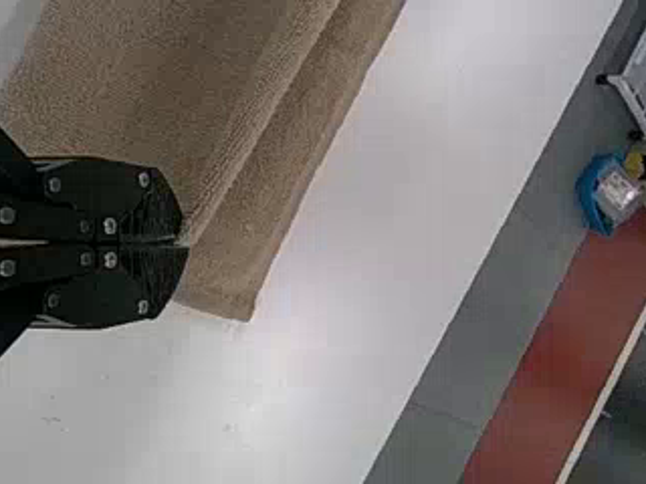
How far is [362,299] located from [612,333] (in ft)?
8.091

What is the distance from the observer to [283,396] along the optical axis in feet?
1.102

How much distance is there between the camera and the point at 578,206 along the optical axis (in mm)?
1853

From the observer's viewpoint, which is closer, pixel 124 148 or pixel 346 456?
pixel 124 148

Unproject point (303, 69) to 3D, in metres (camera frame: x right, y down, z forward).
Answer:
(-0.012, -0.113, 0.286)

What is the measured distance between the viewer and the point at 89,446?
276 mm

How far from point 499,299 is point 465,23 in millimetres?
1562

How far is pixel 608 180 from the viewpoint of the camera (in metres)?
1.747

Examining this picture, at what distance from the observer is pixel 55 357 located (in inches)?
10.05

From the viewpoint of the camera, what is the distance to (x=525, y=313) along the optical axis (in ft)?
6.024

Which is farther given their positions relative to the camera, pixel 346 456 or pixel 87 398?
pixel 346 456

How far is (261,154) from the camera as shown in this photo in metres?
0.284

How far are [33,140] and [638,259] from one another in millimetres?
2687

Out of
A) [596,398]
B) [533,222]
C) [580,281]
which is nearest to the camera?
[533,222]

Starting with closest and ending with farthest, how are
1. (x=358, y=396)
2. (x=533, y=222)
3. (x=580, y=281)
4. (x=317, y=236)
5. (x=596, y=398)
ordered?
(x=317, y=236), (x=358, y=396), (x=533, y=222), (x=580, y=281), (x=596, y=398)

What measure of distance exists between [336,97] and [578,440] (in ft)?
8.983

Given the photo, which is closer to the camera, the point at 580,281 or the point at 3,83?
the point at 3,83

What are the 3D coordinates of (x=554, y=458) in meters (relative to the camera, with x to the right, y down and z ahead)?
(1.211, 1.137, 2.251)

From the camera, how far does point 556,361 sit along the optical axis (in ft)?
6.710

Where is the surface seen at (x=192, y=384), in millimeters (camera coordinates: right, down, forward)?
(-88, 97, 299)

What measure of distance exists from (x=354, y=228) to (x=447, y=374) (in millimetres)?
1511

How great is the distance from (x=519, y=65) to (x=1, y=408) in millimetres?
450

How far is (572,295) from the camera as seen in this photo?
1.988m
